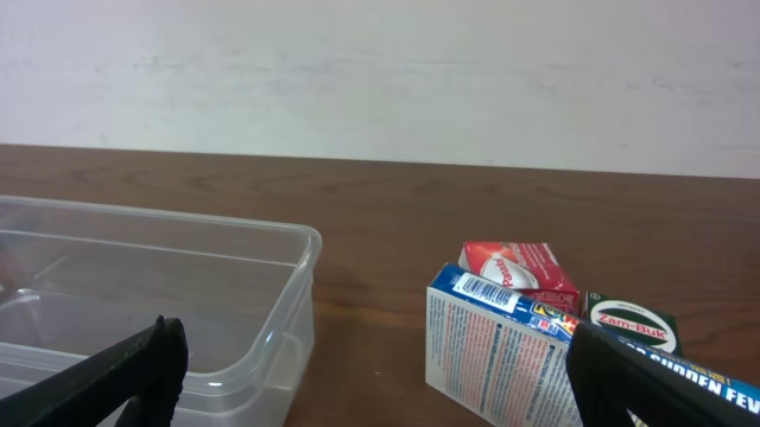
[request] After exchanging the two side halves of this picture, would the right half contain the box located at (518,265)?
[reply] No
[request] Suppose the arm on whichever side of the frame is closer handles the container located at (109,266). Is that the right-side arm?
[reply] No
